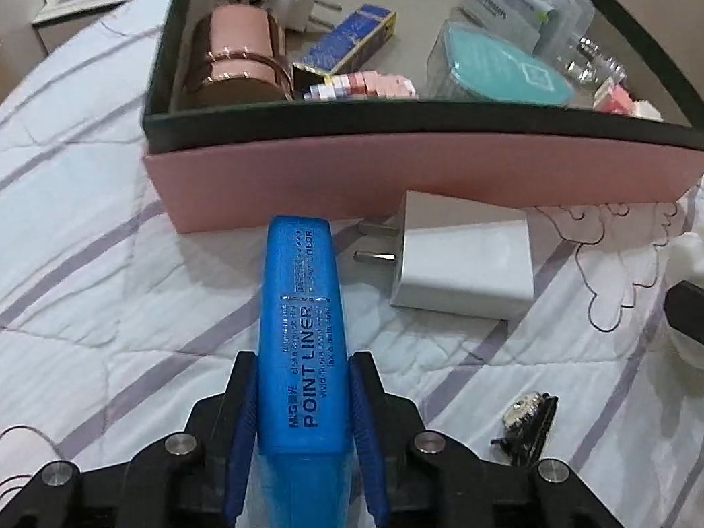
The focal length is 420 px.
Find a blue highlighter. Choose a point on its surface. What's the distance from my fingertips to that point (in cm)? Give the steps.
Where the fingertips would meet: at (298, 365), depth ≈ 13.1 cm
Blue highlighter: at (303, 408), depth ≈ 9.8 cm
Forward = object depth - fingertip depth = 9.8 - 13.1 = -3.3 cm
Right of the fingertips ≈ 0.1 cm
Down from the fingertips ≈ 0.3 cm
Total distance = √(forward² + right² + down²) = √((-3.3)² + 0.1² + 0.3²) = 3.3 cm
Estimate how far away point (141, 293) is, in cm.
14.4
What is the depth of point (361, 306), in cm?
14.4
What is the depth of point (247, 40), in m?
0.149
